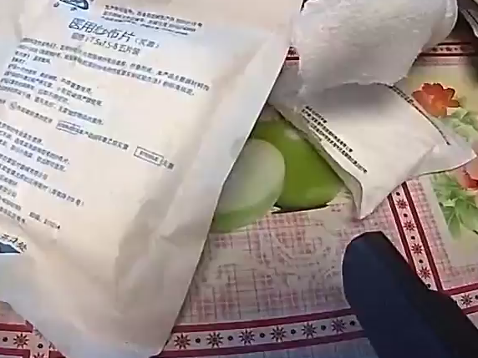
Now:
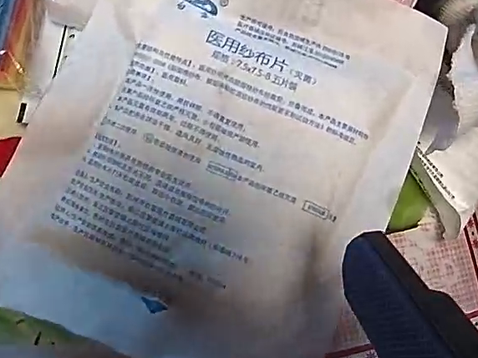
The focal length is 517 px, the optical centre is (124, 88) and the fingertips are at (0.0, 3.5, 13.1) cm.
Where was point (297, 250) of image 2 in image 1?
[128, 195]
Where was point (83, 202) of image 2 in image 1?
out of view
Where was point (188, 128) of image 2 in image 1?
[44, 95]
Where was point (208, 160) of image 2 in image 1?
[58, 119]
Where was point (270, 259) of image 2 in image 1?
[100, 203]
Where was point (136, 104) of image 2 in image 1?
[10, 82]
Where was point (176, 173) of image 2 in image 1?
[31, 131]
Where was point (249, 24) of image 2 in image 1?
[112, 12]
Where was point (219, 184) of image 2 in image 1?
[63, 138]
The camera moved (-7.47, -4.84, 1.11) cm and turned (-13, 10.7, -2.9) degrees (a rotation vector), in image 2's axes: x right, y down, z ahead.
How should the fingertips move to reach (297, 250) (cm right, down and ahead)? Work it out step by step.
Same point in image 1: (128, 195)
Lens distortion: noticeable, but triangulation still works here
Corrected for the turn = (128, 195) rotated by (13, -10.7, 2.9) degrees = (29, 74)
Parallax in x = 29 - 297 = -268 px
Pixels from centre = 29 - 124 = -95 px
Depth = (focal length · move right - pixels from centre · move ahead) / parallax = (517 · (-7.47) - (-95) · 1.11) / (-268) = (-3861.99 - (-105.45)) / (-268) = -3756.54 / (-268) = 14.0 cm
Right of the camera ≈ 5.1 cm
Down from the camera ≈ 4.8 cm
Offset = (right, down, depth) - fingertips = (5.1, 4.8, 14.0) - (0.0, 3.5, 13.1) = (5.1, 1.3, 0.9) cm
Between the fingers? no
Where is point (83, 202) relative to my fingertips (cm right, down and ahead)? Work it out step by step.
Same point in image 1: out of view, so can't triangulate
Depth by eye ≈ 14.5 cm
Right of the camera = (x - centre x) · depth / focal length = (83 - 124) · 14.5 / 517 = -1.1 cm
Down from the camera = (y - centre y) · depth / focal length = (202 - 88) · 14.5 / 517 = 3.2 cm
Offset = (right, down, depth) - fingertips = (-1.1, 3.2, 14.5) - (0.0, 3.5, 13.1) = (-1.1, -0.3, 1.4) cm
Between the fingers? maybe
